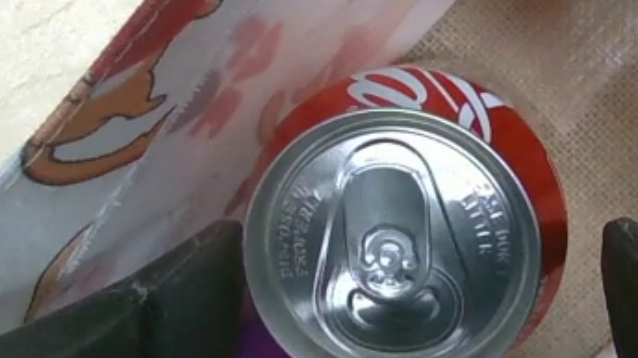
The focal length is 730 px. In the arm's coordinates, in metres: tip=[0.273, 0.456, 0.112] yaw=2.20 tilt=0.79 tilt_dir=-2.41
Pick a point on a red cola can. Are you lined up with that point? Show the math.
Red cola can: at (407, 219)
Going straight down, the gripper lands at: (424, 233)
Offset right in the image ≈ -0.001 m
Offset up in the image ≈ 0.007 m
Image right, in the arm's axes = (cos(yaw), sin(yaw)) = (cos(2.20), sin(2.20)) = (-0.589, 0.808)
Image up, in the arm's axes = (-sin(yaw), cos(yaw)) = (-0.808, -0.589)
Move = offset right · image right + offset up · image up = -0.001 · (-0.589, 0.808) + 0.007 · (-0.808, -0.589) = (-0.005, -0.005) m
Goal = tip + move = (0.273, 0.456) + (-0.005, -0.005) = (0.268, 0.451) m
Distance to move = √((-0.005)² + (-0.005)²) = 0.007 m
Lined up (within 0.02 m)? 0.007 < 0.02, so yes
